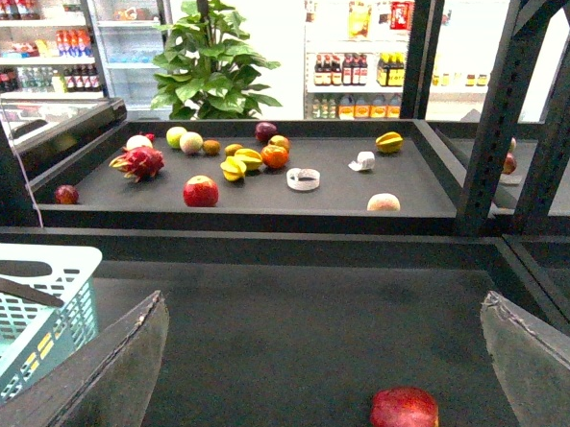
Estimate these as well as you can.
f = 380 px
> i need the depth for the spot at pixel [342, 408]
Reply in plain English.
In camera coordinates, the spot at pixel [342, 408] has a depth of 54.4 cm.
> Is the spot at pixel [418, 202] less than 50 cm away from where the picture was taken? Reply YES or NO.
NO.
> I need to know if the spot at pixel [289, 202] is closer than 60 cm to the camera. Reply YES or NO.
NO.
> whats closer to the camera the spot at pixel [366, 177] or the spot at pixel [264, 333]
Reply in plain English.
Looking at the spot at pixel [366, 177] and the spot at pixel [264, 333], the camera sits closer to the spot at pixel [264, 333].
